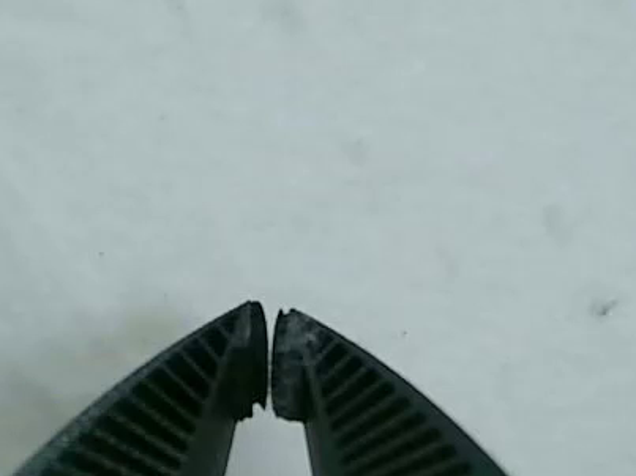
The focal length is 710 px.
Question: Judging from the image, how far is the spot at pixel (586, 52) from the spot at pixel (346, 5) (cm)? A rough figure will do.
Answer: ~6 centimetres

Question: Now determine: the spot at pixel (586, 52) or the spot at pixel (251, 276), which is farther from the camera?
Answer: the spot at pixel (586, 52)

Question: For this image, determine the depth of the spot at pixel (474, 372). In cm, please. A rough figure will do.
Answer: 16 centimetres.

